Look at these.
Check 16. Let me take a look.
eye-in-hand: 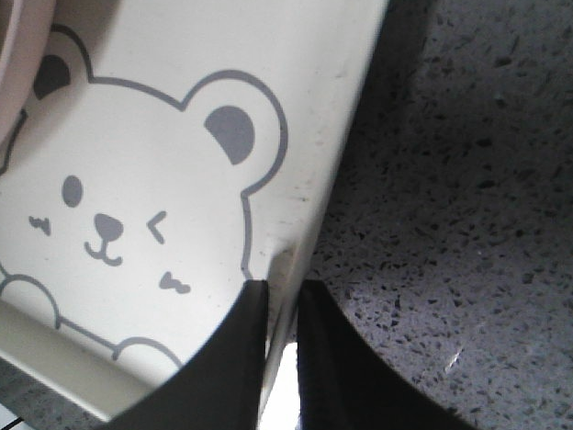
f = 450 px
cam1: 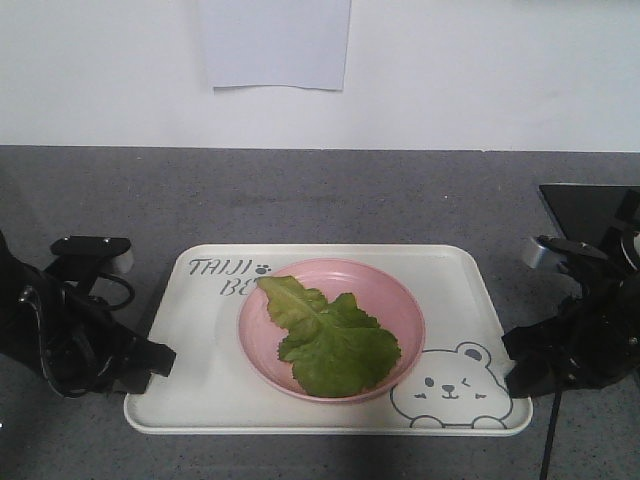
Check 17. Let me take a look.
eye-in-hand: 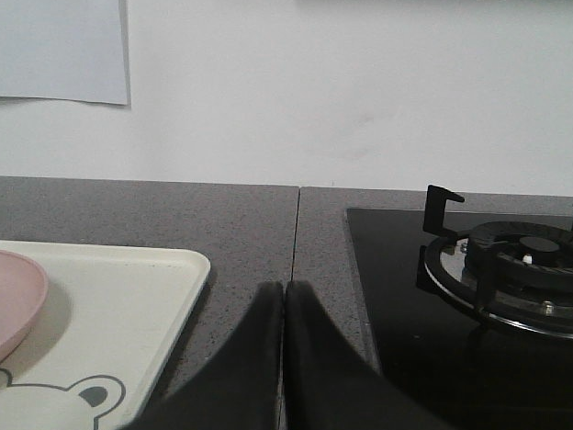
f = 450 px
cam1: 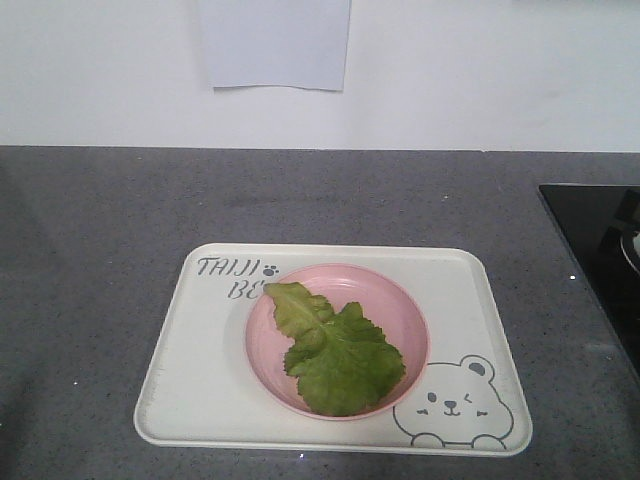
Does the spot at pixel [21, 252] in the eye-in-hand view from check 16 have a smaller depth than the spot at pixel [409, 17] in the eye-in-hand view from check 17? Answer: yes
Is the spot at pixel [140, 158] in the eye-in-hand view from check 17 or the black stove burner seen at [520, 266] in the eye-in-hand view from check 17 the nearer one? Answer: black stove burner seen at [520, 266] in the eye-in-hand view from check 17
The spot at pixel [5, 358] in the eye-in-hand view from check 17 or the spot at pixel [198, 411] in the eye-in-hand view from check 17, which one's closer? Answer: spot at pixel [198, 411] in the eye-in-hand view from check 17
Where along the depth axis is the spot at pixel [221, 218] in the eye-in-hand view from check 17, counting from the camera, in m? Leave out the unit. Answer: 0.547
